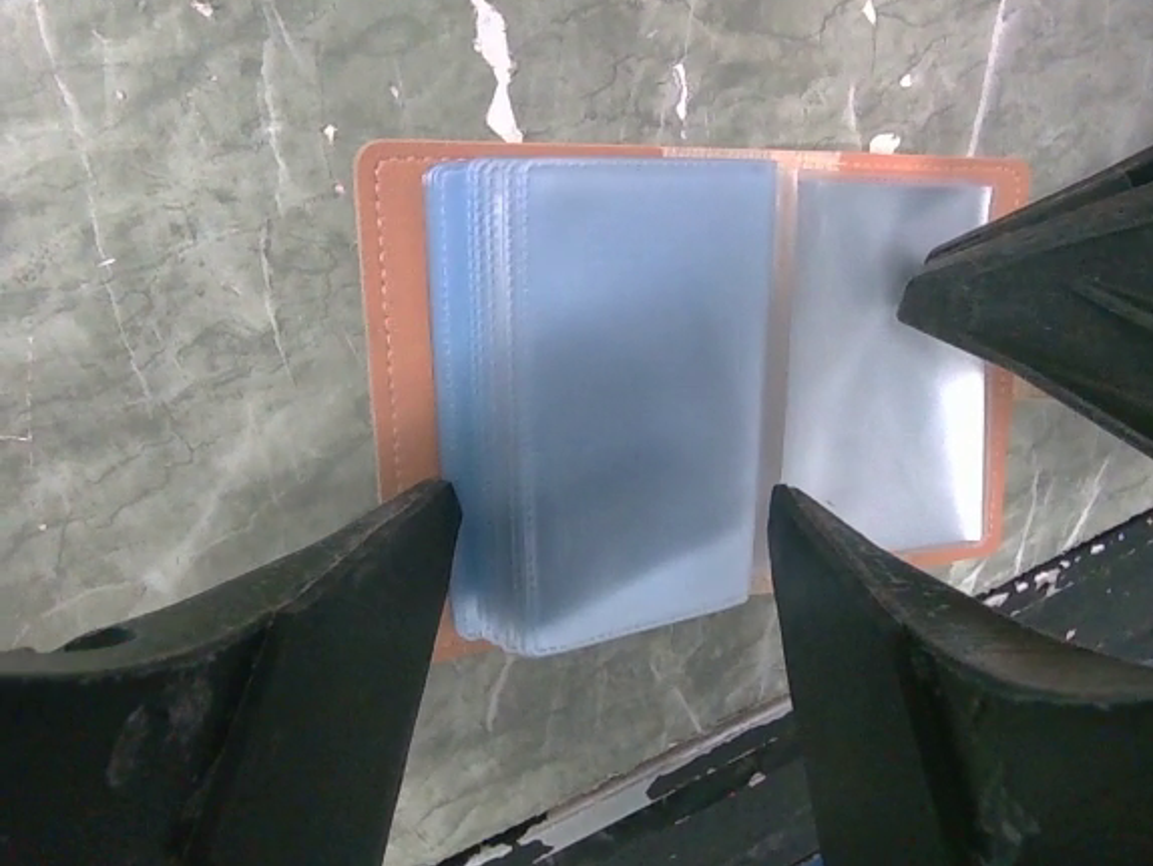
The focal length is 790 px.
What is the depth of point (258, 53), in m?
0.128
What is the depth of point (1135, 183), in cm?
15.3
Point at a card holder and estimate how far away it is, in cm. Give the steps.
Location: (599, 288)
Edge pixels: (601, 161), (601, 639)
Size in pixels = 639 − 161 = 478 px
Real size ≈ 9.5 cm
Depth = focal length × real size ÷ size in pixels = 790 × 9.5 ÷ 478 = 15.7 cm
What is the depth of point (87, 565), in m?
0.139
